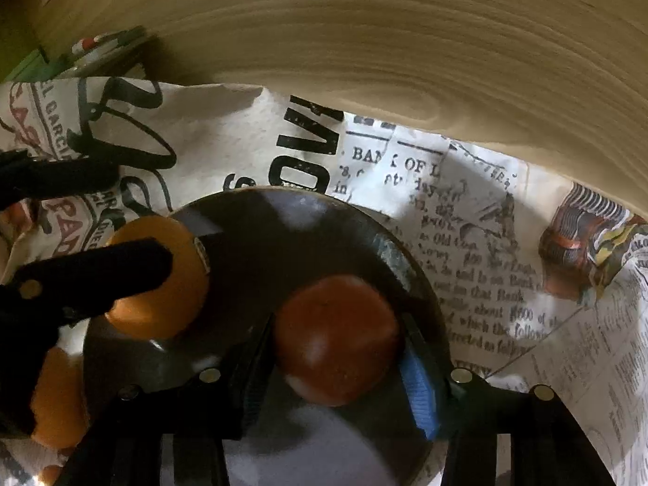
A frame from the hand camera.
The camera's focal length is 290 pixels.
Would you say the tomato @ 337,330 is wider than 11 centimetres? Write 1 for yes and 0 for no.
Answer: 0
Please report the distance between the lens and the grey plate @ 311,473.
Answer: Somewhere near 0.098 metres.
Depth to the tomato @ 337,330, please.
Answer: It's 0.094 metres away.
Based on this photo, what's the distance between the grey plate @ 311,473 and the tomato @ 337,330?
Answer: Close to 0.071 metres.
